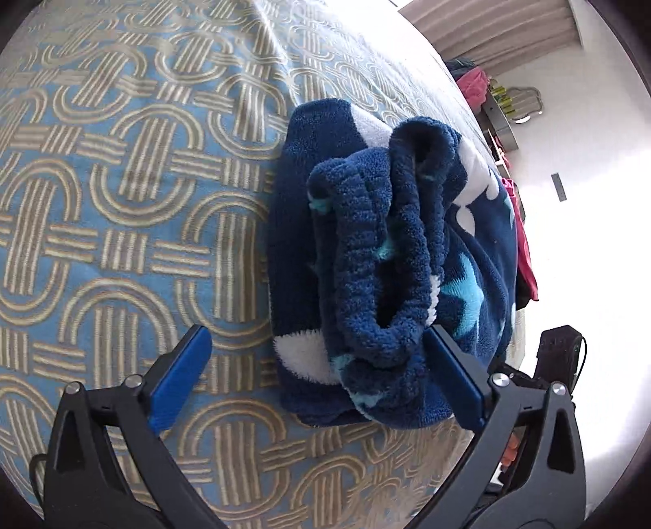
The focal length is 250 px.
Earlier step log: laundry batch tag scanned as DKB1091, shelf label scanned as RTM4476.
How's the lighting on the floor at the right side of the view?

It's very bright and looks washed out.

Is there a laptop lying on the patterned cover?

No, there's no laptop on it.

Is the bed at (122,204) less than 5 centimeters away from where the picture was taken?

No

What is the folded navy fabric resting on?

the patterned bed cover

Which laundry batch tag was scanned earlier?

The laundry batch tag was DKB1091.

